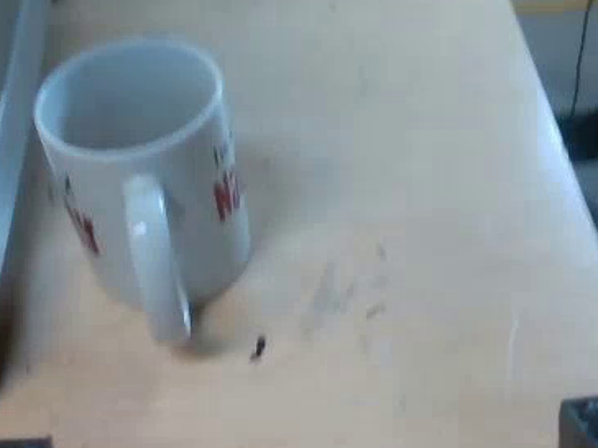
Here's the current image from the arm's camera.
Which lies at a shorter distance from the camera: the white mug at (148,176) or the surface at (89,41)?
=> the white mug at (148,176)
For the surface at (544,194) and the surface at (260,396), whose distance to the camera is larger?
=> the surface at (544,194)
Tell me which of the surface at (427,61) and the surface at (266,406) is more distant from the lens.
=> the surface at (427,61)
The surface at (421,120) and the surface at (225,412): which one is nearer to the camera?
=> the surface at (225,412)
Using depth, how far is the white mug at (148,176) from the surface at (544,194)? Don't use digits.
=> twenty centimetres
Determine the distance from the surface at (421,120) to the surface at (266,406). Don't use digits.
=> twenty centimetres
